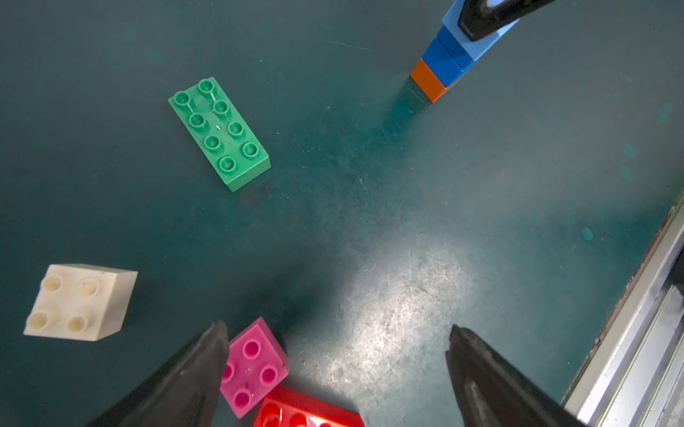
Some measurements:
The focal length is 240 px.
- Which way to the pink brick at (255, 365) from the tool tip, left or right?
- Left.
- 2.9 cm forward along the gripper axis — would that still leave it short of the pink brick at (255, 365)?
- No.
